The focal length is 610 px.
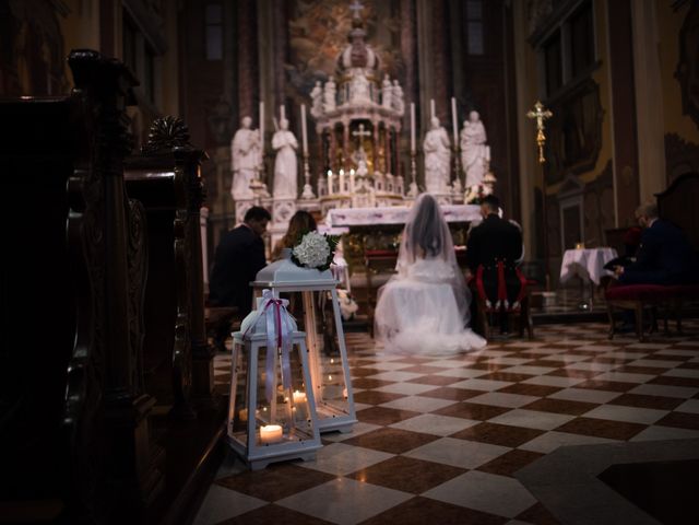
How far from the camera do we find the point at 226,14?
1609 centimetres

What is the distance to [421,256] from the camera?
19.7 ft

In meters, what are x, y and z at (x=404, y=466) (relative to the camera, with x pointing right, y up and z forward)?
(0.23, -0.85, 2.52)

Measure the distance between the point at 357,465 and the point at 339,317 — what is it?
30.9 inches

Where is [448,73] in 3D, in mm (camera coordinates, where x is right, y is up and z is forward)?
(2566, 4891, 15711)

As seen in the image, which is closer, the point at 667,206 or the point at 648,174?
the point at 667,206

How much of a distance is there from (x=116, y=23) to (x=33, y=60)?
3.81 m

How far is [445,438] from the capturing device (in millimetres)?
2908

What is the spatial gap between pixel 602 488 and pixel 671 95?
9.57 meters

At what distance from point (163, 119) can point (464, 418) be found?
7.62 feet

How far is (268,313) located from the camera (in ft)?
8.64

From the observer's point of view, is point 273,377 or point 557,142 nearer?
point 273,377

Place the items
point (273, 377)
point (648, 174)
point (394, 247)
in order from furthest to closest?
1. point (648, 174)
2. point (394, 247)
3. point (273, 377)

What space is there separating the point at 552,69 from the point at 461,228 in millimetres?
8053

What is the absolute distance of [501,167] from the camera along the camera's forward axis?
16312 mm

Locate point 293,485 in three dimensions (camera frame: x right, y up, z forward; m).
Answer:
(-0.22, -0.86, 2.35)

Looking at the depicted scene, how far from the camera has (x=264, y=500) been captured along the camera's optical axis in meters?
2.19

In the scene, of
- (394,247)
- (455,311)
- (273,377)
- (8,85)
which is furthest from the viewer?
(394,247)

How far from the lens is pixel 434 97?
15.7 metres

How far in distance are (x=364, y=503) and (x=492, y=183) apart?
1041 cm

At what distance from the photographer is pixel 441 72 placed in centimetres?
1560

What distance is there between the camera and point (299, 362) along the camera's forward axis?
9.12 feet
